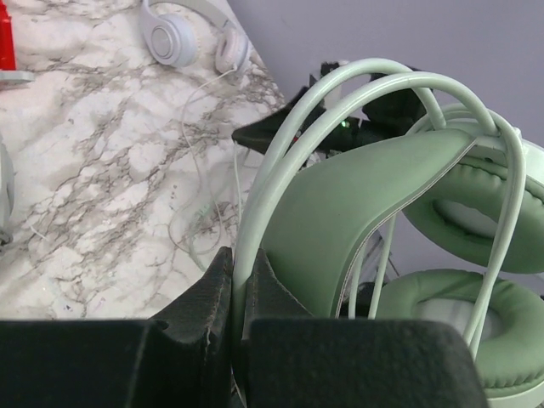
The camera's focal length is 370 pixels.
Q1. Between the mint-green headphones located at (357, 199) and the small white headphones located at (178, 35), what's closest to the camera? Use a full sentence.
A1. Comparing how far the mint-green headphones located at (357, 199) and the small white headphones located at (178, 35) are from the camera, the nearer is the mint-green headphones.

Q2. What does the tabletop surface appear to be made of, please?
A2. It appears to be marble or a marble-patterned material.

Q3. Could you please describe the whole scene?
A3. A dark gripper is at a large pair of pale green headphones with cushioned ear pads. Behind them is a marble-patterned surface with a smaller pair of white headphones and a thin pale cable. Part of a red object shows at the left edge, and a plain grey area fills the upper right.

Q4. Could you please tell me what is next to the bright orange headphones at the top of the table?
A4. Those headphones are white, not orange.

